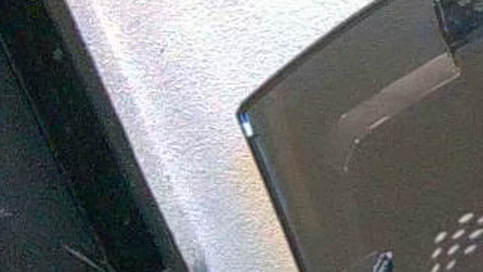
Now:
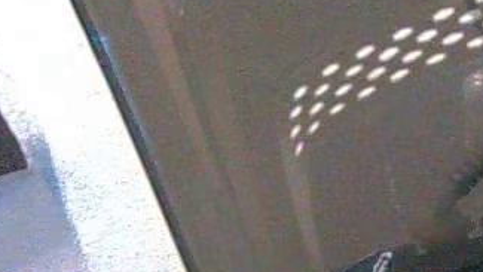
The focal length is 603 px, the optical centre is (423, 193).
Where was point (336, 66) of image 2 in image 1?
[470, 215]
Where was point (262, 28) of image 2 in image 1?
[410, 186]
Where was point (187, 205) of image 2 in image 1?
out of view
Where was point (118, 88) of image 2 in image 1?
[292, 235]
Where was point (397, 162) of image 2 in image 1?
out of view
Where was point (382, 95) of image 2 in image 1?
out of view
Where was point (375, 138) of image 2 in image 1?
out of view
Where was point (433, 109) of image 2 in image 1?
out of view
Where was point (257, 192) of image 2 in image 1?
out of view
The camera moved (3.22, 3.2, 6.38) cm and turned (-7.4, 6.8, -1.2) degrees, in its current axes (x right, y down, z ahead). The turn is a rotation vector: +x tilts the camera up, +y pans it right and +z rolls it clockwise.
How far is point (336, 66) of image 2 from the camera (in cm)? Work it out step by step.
In image 1: (470, 215)
Lens distortion: small
With the camera's turn undone = (470, 215) rotated by (7.4, -6.8, 1.2) degrees = (399, 137)
Parallax in y = 137 − 66 = 71 px
Pixels from centre = 137 − 193 = -56 px
Depth = (focal length × move down − pixels from centre × move ahead) ÷ parallax = (603 × 3.2 − (-56) × 6.38) ÷ 71 = (1929.6 − (-357.28)) ÷ 71 = 2286.88 ÷ 71 = 32.2 cm
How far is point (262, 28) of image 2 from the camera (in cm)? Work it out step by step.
In image 1: (410, 186)
Lens distortion: small
With the camera's turn undone = (410, 186) rotated by (7.4, -6.8, 1.2) degrees = (338, 106)
Parallax in y = 106 − 28 = 78 px
Pixels from centre = 106 − 193 = -87 px
Depth = (focal length × move down − pixels from centre × move ahead) ÷ parallax = (603 × 3.2 − (-87) × 6.38) ÷ 78 = (1929.6 − (-555.06)) ÷ 78 = 2484.66 ÷ 78 = 31.9 cm
